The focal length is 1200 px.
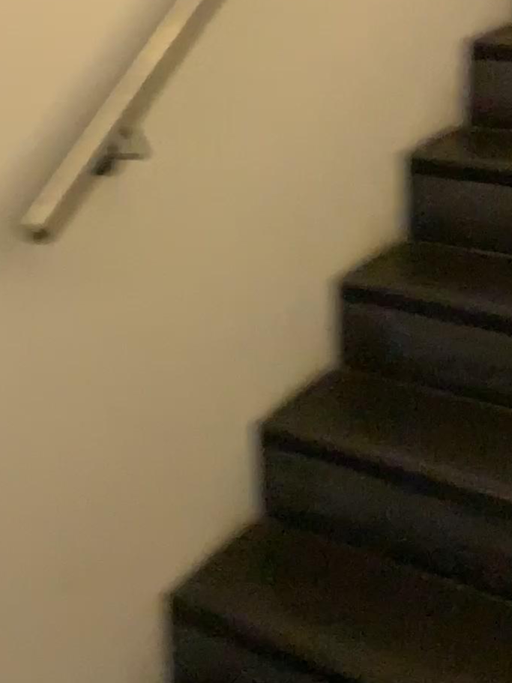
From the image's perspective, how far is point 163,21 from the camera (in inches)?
58.6

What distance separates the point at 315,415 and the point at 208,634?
0.41 m

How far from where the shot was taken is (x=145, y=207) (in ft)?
5.38

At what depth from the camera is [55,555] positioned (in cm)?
163

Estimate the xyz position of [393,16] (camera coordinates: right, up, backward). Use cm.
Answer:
(25, 59, -217)

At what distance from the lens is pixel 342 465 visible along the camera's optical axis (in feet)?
6.35

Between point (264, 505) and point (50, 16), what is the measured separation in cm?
95

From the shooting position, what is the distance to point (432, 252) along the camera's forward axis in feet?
7.37

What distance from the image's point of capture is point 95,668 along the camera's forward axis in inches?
69.4

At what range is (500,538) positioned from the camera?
5.96ft

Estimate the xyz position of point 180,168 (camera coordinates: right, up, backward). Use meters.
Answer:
(-0.11, 0.25, -1.69)

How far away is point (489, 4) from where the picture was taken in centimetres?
252

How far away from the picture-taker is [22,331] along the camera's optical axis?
147 cm

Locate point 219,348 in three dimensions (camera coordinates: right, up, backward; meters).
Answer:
(-0.06, -0.01, -1.88)
